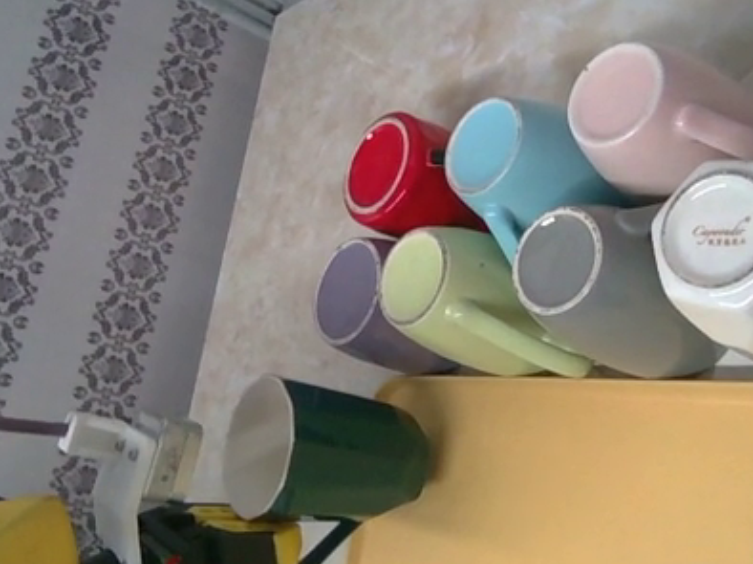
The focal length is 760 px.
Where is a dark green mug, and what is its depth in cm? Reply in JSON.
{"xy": [333, 452], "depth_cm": 42.7}
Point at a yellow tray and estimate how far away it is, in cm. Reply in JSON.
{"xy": [643, 545], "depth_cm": 37.9}
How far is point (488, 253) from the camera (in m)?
0.421
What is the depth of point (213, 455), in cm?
74.7
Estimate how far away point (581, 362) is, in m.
0.408
